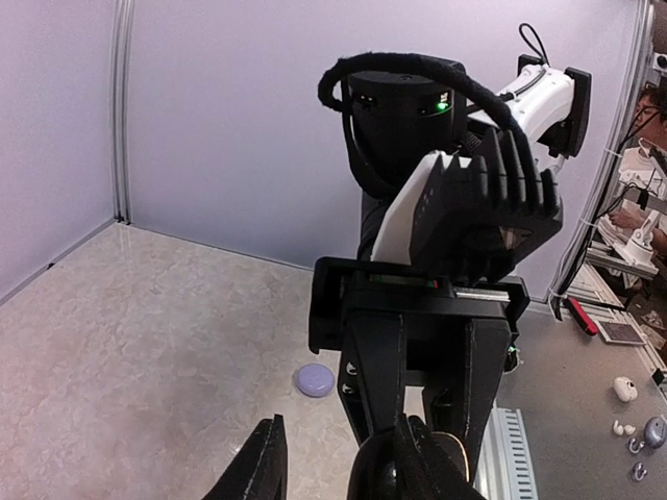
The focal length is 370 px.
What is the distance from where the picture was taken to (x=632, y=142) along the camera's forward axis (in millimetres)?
527

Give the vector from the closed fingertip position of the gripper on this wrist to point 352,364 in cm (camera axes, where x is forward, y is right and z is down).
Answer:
(4.1, 0.6, -0.8)

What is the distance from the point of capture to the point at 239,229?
777mm

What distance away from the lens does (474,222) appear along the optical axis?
0.088m

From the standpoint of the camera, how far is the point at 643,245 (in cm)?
96.9

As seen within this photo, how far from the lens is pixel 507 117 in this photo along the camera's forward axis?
3.70 inches

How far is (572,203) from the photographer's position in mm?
631

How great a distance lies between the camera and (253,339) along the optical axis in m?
0.516

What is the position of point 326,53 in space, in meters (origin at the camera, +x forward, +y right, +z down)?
(0.587, -0.014, -0.347)

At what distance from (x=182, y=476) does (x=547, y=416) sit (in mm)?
490

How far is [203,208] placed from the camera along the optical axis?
2.521 ft

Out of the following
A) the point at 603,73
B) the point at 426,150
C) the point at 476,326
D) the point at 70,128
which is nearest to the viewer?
the point at 476,326

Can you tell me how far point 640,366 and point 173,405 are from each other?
85.0 cm

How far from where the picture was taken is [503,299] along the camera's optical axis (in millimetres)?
155

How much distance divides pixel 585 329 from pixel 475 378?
2.302 ft

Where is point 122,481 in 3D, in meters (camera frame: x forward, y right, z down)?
(0.283, -0.218, 0.238)

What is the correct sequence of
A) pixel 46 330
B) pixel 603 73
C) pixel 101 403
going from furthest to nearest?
pixel 603 73, pixel 46 330, pixel 101 403

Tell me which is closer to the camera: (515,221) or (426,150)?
(515,221)

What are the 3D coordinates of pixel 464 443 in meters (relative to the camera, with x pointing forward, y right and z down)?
(0.113, 0.046, 0.068)

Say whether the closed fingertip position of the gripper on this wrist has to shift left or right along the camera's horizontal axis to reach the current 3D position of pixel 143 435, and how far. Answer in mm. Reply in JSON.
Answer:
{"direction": "left", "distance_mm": 216}

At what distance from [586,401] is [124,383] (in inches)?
27.00

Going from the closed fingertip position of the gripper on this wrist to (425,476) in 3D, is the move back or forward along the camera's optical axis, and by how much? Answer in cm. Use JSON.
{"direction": "back", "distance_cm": 3.2}

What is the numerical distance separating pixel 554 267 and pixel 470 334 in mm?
703

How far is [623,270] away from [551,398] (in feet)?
2.754

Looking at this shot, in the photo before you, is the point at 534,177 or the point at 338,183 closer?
the point at 534,177

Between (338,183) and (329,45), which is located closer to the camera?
(329,45)

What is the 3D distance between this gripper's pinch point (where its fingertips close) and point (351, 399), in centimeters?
3.6
